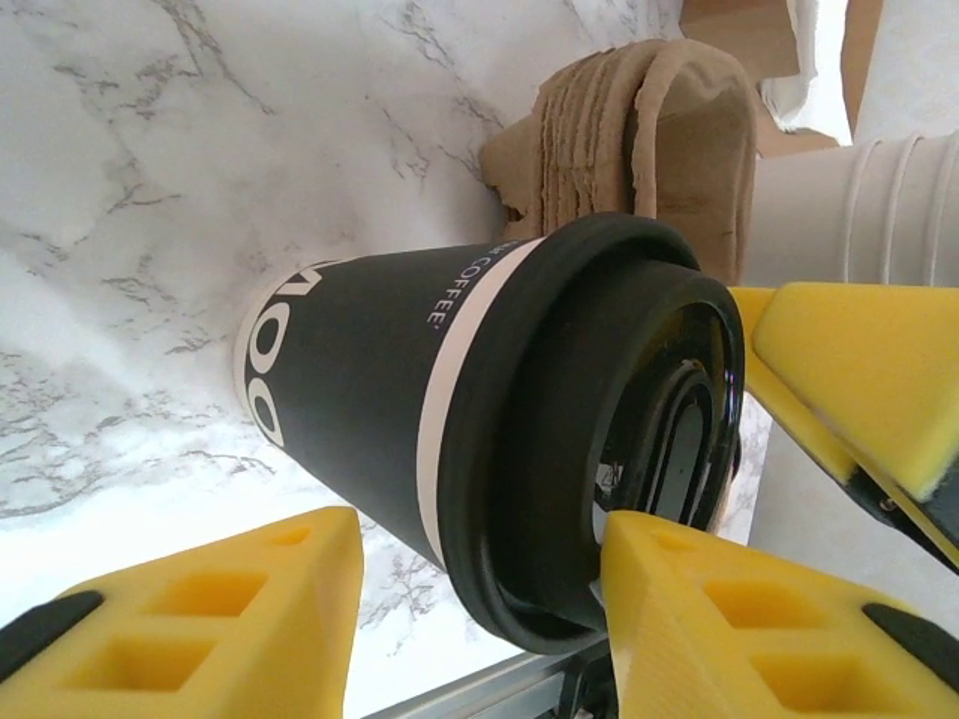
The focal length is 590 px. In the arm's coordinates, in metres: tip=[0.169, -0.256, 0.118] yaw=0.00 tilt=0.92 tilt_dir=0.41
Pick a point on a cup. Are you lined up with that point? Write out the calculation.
Cup: at (450, 420)
Going straight down, the gripper lands at: (483, 540)
Gap right in the picture: about -0.004 m
Gap up in the picture: about 0.020 m
Picture right, in the arm's axes = (cos(yaw), sin(yaw)) = (cos(0.00), sin(0.00)) = (1.000, 0.000)
Picture up, in the arm's axes = (-sin(yaw), cos(yaw)) = (0.000, 1.000)
Move = gap right * picture right + gap up * picture up = -0.004 * (1.000, 0.000) + 0.020 * (0.000, 1.000) = (-0.004, 0.020) m
Target = tip + move = (0.169, -0.256) + (-0.004, 0.020) = (0.165, -0.236) m
Distance to move = sqrt((-0.004)^2 + 0.020^2) = 0.02040 m
Lined up (within 0.02 m)? 0.02040 >= 0.02, so no
